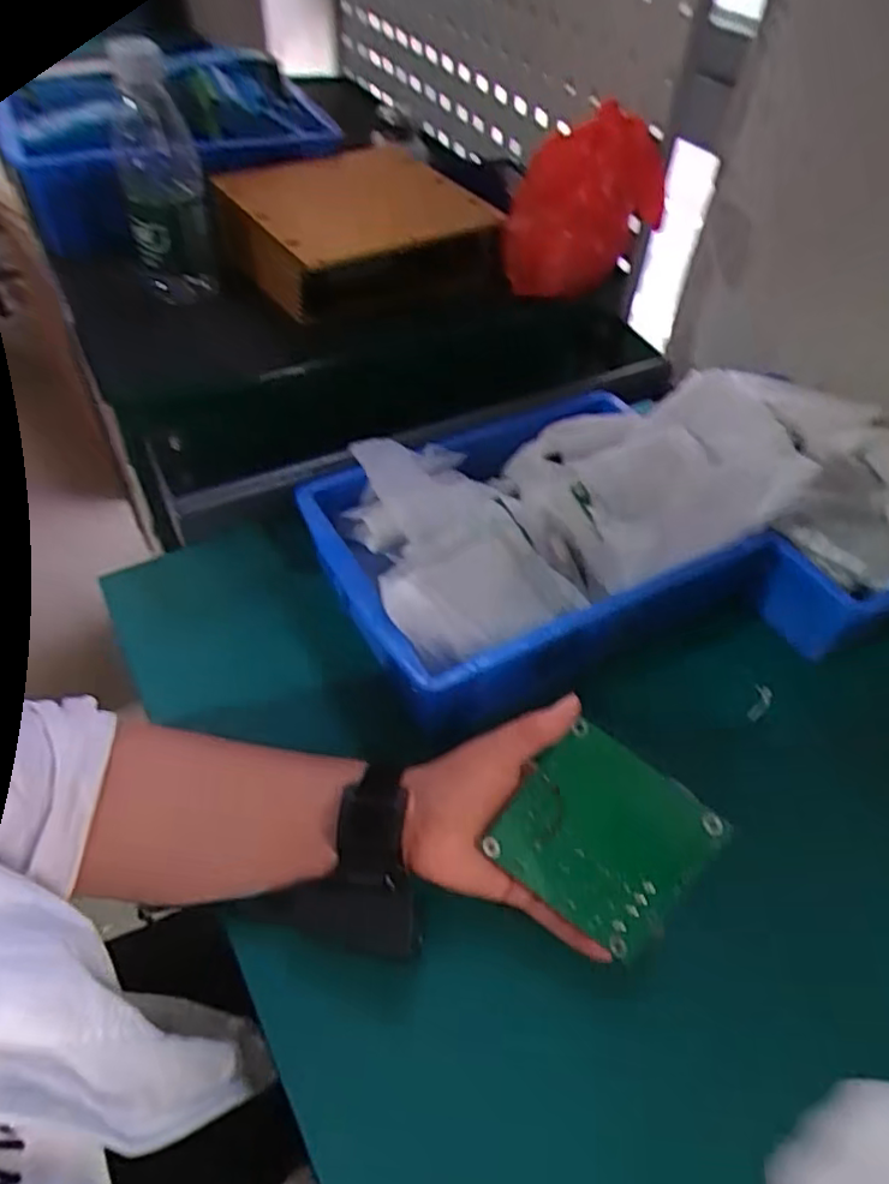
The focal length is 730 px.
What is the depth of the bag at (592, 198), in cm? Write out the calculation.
Edges: (506, 277), (653, 135)
Real size: about 17.9 cm
Size in pixels = sqrt((653 - 506)^2 + (277 - 135)^2) = 204 px
Distance = focal length * real size / size in pixels = 730 * 17.9 / 204 = 64.1 cm
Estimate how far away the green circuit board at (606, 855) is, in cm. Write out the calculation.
Edges: (522, 778), (682, 897)
Real size: about 10.2 cm
Size in pixels = sqrt((682 - 522)^2 + (897 - 778)^2) = 199 px
Distance = focal length * real size / size in pixels = 730 * 10.2 / 199 = 37.4 cm
